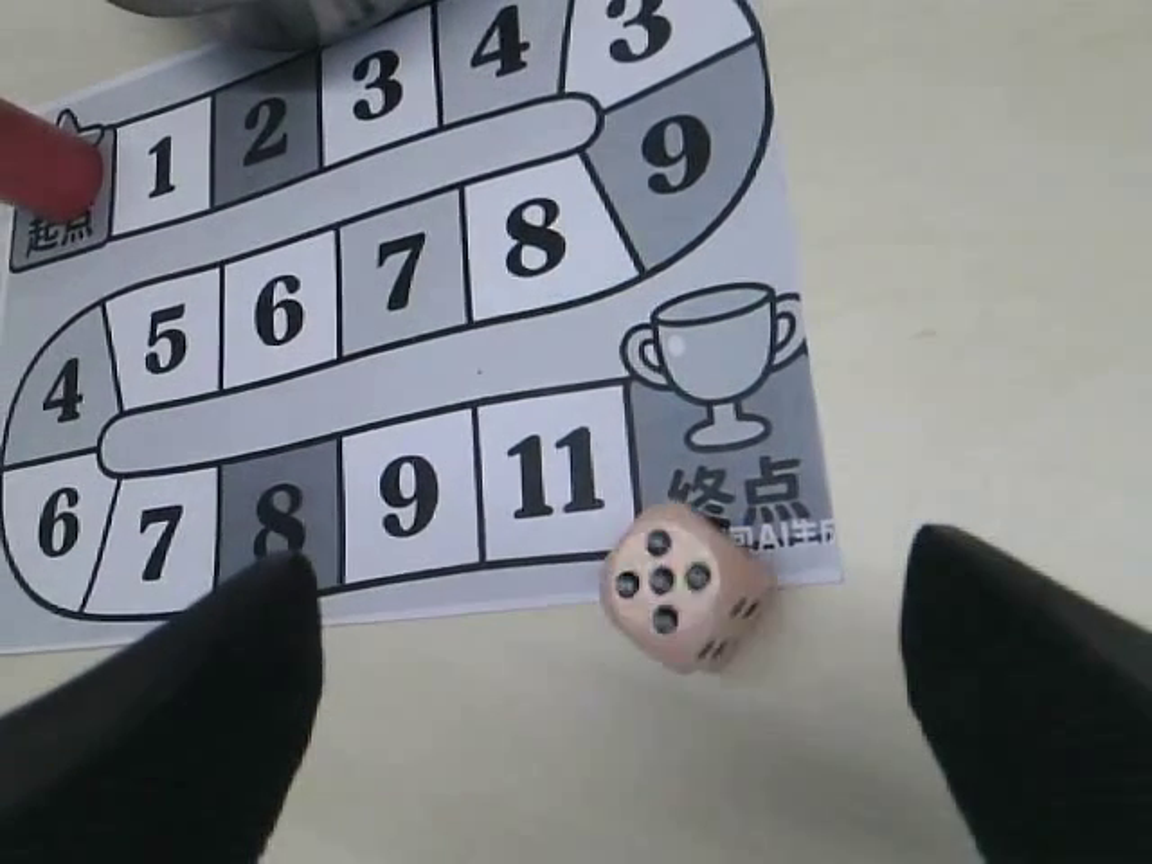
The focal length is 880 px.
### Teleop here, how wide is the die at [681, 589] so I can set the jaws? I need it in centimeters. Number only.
3.5

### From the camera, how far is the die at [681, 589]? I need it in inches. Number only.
7.6

